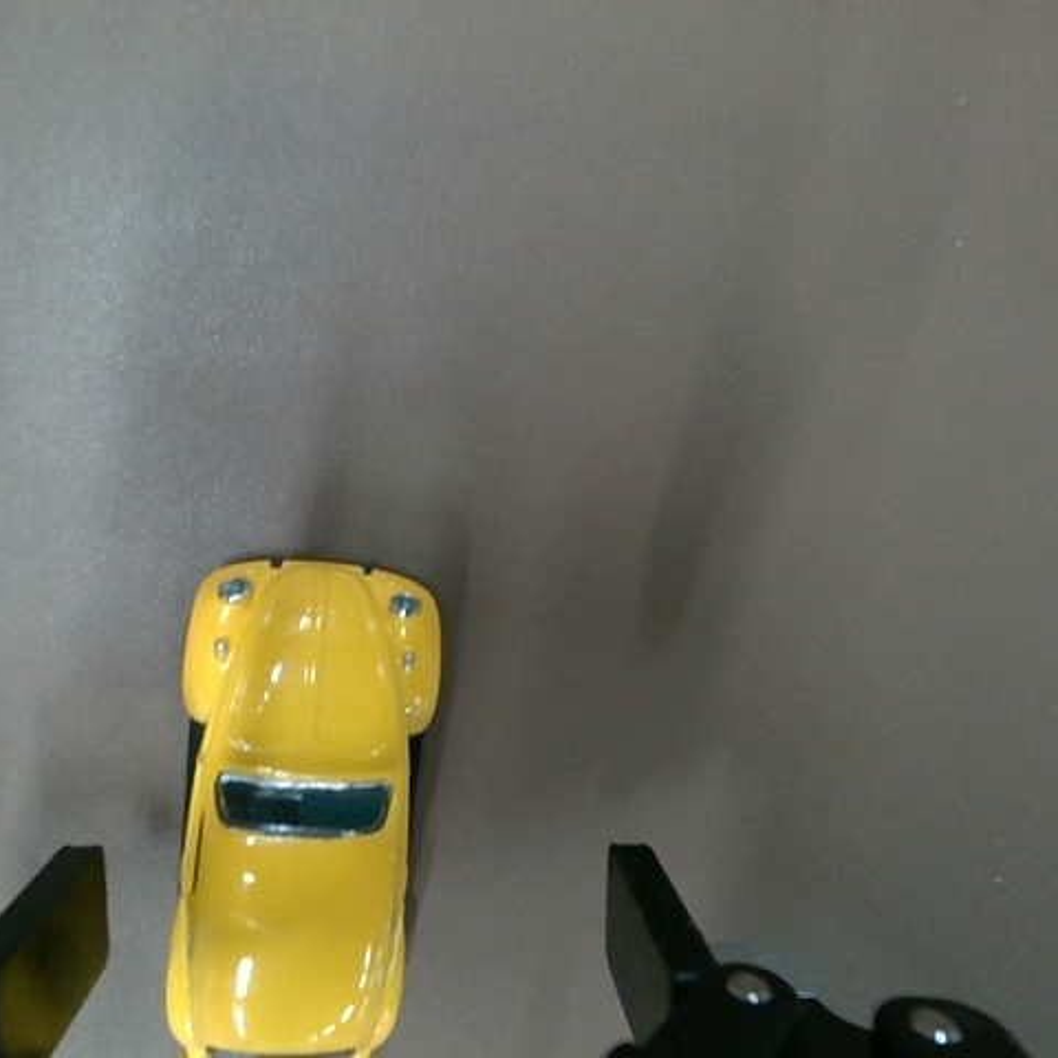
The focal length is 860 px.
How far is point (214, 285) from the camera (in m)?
0.162
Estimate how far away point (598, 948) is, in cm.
19.0
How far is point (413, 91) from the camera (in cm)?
16.1
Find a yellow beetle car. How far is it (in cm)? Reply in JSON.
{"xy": [309, 655], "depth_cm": 15.2}
